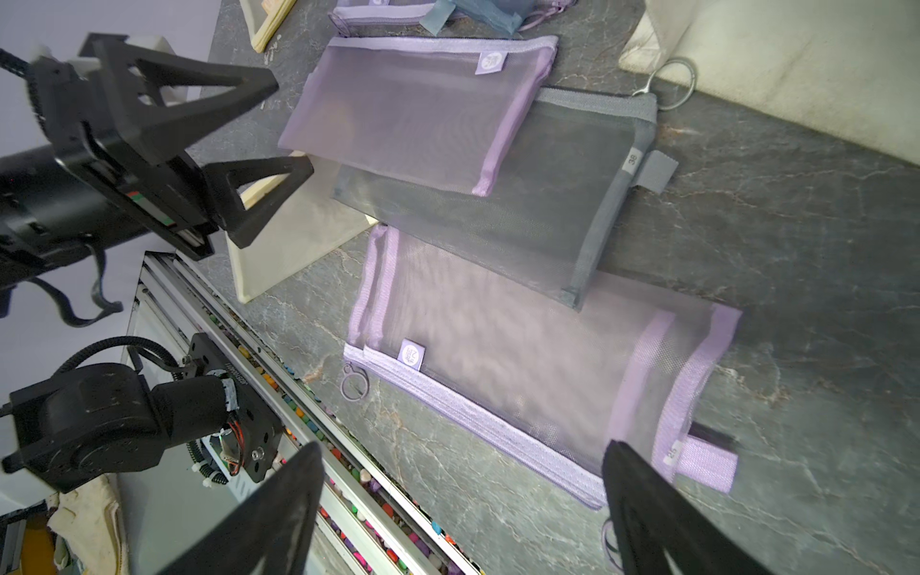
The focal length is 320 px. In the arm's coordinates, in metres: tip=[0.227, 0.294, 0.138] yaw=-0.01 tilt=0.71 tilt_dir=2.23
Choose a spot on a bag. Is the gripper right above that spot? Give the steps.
Bag: at (554, 380)
Where the gripper would land: (557, 379)
Error right in the image ≈ -0.002 m
Error up in the image ≈ 0.000 m
Image right, in the arm's axes = (cos(yaw), sin(yaw)) = (cos(-0.01), sin(-0.01)) = (1.000, -0.010)
Image up, in the arm's axes = (-sin(yaw), cos(yaw)) = (0.010, 1.000)
Move = error right * image right + error up * image up = -0.002 * (1.000, -0.010) + 0.000 * (0.010, 1.000) = (-0.002, 0.000) m
Goal = tip + move = (0.227, 0.294) + (-0.002, 0.000) = (0.225, 0.294) m
Length of the move = sqrt((-0.002)^2 + 0.000^2) = 0.002 m
Lined up (within 0.02 m)? 0.002 < 0.02, so yes
